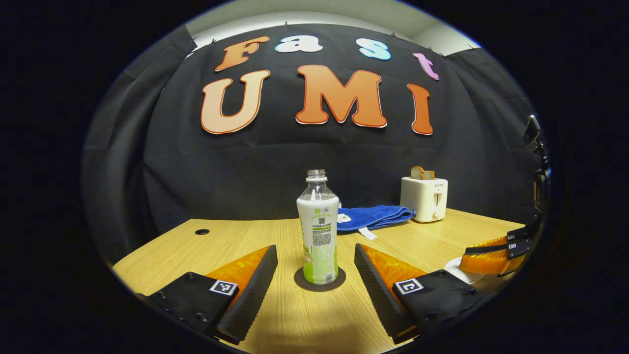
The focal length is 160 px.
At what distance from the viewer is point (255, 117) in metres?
0.505

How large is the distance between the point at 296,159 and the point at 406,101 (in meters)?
0.594

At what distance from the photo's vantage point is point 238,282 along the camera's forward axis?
0.246 ft

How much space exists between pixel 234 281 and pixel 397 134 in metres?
0.706

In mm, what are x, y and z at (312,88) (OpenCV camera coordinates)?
(-7, -399, 508)

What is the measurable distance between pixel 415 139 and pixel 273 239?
0.730 meters

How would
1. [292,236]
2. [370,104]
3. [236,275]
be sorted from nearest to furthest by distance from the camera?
[236,275]
[292,236]
[370,104]

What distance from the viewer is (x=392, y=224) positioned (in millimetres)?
462

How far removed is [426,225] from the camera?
41.4 centimetres

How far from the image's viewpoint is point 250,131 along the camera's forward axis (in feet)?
1.668

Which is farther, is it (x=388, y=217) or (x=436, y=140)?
(x=436, y=140)

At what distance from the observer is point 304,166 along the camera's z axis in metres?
0.553

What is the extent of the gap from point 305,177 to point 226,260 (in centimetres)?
40.0

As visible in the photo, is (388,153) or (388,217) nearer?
(388,217)

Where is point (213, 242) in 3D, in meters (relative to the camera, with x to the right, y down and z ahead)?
(-0.297, 0.209, 0.361)

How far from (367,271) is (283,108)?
57.9cm

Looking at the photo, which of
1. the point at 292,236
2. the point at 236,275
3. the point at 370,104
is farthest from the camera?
the point at 370,104

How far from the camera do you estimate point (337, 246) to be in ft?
1.184

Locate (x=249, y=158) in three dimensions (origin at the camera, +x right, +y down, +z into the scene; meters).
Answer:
(-0.230, -0.088, 0.522)

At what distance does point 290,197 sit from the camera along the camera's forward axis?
1.877 ft

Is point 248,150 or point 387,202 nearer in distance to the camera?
point 248,150

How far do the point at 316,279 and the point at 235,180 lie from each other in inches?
18.48

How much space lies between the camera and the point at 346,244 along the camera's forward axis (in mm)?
372
